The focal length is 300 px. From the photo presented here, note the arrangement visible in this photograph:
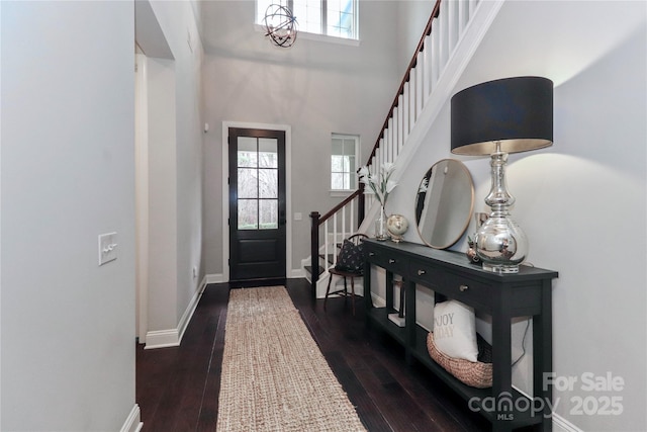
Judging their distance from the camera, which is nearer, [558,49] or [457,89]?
[558,49]

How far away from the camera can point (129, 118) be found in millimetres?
1632

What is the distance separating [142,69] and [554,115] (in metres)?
3.04

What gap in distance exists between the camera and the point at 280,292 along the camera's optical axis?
4246 millimetres

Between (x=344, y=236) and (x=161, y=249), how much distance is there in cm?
233

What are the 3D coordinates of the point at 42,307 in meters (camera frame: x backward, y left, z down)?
(-0.94, 0.87, 0.28)

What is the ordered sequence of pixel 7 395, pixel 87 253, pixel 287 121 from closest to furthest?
1. pixel 7 395
2. pixel 87 253
3. pixel 287 121

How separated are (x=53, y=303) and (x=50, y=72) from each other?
75cm

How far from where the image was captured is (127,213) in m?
1.62

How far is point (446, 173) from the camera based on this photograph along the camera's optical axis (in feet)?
8.20

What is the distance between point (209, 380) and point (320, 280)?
6.84 ft

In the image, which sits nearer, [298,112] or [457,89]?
[457,89]

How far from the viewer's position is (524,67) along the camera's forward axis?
1822mm

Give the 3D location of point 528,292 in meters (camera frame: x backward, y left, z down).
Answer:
(-1.58, -1.07, 0.40)

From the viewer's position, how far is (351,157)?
5555 millimetres

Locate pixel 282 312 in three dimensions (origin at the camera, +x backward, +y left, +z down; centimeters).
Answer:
(-349, 47, 110)

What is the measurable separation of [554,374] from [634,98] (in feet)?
4.52

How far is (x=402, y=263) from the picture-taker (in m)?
2.47

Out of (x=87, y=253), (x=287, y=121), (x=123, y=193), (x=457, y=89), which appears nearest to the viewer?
(x=87, y=253)

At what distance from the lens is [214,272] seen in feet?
15.9

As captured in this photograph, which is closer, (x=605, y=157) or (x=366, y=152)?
(x=605, y=157)

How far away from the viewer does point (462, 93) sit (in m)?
1.67

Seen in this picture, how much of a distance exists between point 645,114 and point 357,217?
3320 mm
